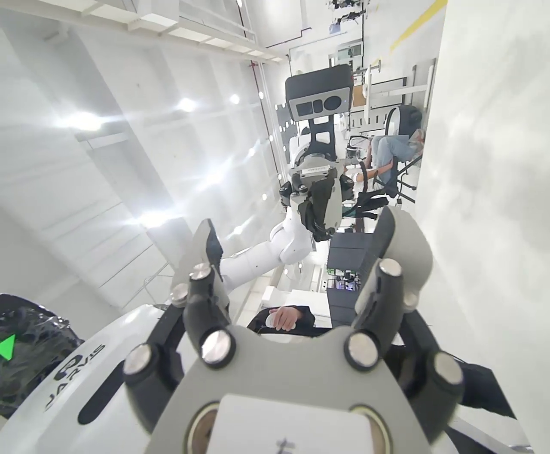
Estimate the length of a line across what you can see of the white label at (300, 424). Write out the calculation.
Physical size: about 3.7 cm
Endpoints: (215, 424), (369, 424)
Size in the image = 369 - 215 = 154 px
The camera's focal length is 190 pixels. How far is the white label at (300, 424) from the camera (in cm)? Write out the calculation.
Distance from the camera = focal length * physical size / size in the image = 190 * 3.7 / 154 = 4.6 cm
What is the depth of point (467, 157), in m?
0.243
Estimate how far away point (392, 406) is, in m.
0.048
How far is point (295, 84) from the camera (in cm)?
18.7
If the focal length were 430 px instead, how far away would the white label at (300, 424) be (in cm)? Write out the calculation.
Distance from the camera = focal length * physical size / size in the image = 430 * 3.7 / 154 = 10.3 cm
